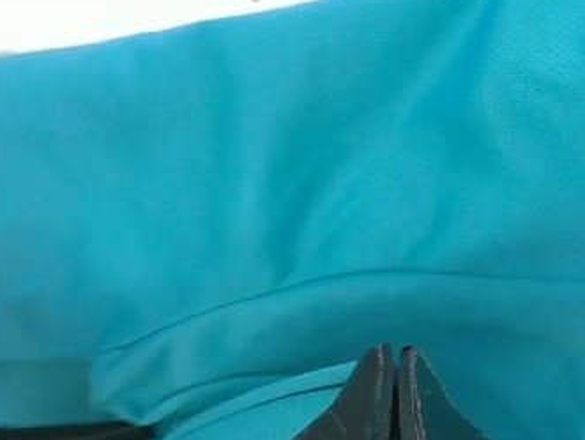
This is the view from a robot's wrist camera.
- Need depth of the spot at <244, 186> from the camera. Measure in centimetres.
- 21.3cm
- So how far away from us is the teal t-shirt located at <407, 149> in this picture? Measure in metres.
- 0.194m
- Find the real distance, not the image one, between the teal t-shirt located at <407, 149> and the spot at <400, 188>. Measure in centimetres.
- 1.1cm
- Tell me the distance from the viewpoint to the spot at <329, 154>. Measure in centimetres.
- 20.2cm
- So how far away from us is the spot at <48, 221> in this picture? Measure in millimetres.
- 251mm
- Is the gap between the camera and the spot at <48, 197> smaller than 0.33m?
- yes
